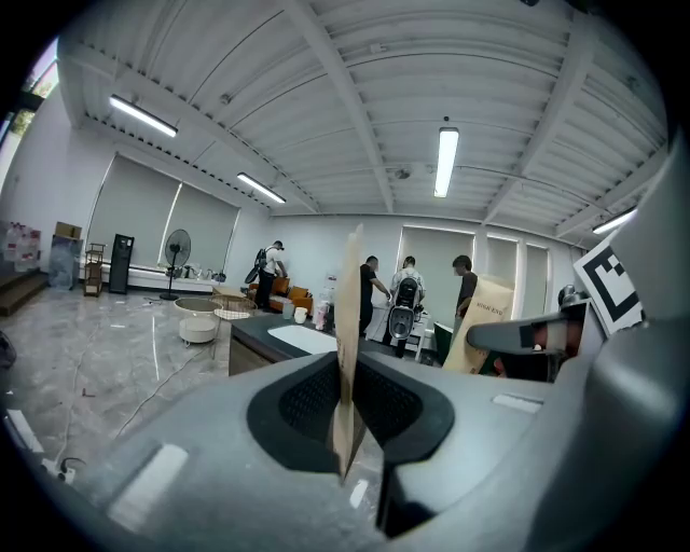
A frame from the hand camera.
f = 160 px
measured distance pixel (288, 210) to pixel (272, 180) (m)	2.0
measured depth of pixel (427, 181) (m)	2.3
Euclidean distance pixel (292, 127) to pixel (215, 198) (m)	3.3
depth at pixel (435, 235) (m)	3.2
